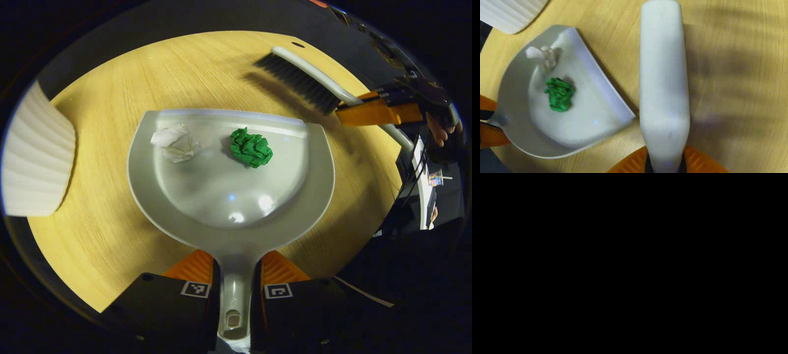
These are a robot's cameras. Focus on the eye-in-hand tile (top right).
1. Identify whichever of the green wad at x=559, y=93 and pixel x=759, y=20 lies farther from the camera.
green wad at x=559, y=93
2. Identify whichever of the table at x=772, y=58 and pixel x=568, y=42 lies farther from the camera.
pixel x=568, y=42
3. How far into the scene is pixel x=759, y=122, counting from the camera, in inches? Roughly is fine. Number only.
5
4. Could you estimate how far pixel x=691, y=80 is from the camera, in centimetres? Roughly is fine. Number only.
16
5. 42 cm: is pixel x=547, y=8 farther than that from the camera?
No.
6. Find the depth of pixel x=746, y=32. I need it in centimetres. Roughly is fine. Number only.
14
